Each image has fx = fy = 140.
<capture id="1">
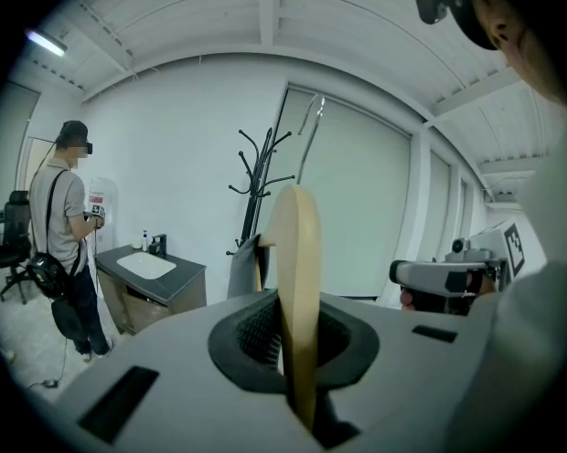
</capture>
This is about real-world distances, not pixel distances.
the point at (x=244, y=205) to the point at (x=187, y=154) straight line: 64.9 cm.
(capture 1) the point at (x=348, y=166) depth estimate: 115.5 cm.
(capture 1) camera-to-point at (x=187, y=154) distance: 91.3 cm.
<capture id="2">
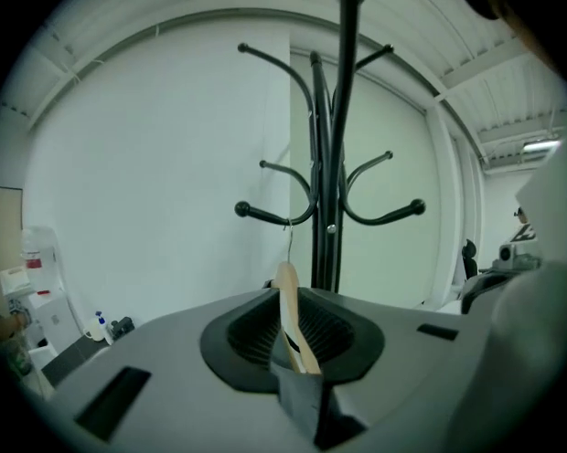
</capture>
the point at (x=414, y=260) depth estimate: 66.4 cm.
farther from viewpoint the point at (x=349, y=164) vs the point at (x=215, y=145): The point at (x=349, y=164).
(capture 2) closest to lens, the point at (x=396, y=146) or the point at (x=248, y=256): The point at (x=248, y=256).
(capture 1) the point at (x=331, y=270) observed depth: 125.9 cm.
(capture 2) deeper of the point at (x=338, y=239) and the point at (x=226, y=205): The point at (x=226, y=205).
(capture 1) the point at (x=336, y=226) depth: 120.9 cm.
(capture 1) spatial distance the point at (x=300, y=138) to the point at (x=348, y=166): 51.9 cm.
